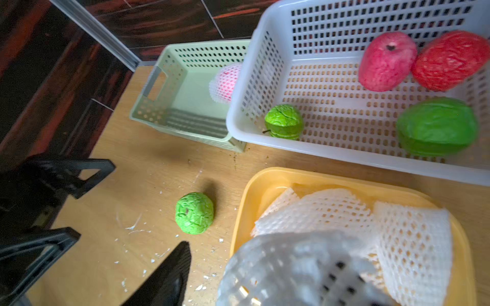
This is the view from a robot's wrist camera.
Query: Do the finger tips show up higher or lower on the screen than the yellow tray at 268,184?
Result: lower
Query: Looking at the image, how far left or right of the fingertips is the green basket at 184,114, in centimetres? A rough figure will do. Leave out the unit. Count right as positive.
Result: -17
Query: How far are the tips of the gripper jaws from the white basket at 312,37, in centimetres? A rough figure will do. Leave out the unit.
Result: 38
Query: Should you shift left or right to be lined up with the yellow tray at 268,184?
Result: right
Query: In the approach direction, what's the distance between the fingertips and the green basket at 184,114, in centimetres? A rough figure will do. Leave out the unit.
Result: 39
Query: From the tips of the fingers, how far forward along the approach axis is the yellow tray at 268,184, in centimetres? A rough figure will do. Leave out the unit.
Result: 18
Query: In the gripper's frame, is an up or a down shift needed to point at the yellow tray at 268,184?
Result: down
